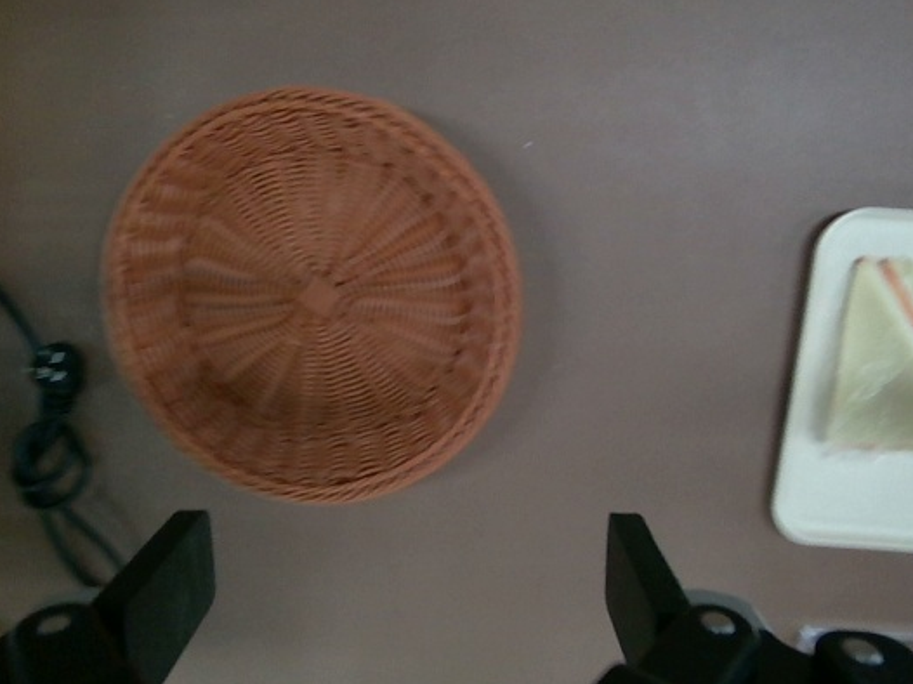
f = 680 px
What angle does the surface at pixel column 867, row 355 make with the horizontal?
about 1 degree
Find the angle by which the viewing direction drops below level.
about 77 degrees
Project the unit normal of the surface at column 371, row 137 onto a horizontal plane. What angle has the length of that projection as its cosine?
about 28 degrees
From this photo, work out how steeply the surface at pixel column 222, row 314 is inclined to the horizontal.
about 2 degrees
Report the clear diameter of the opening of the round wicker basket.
about 27 cm
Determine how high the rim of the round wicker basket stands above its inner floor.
about 5 cm
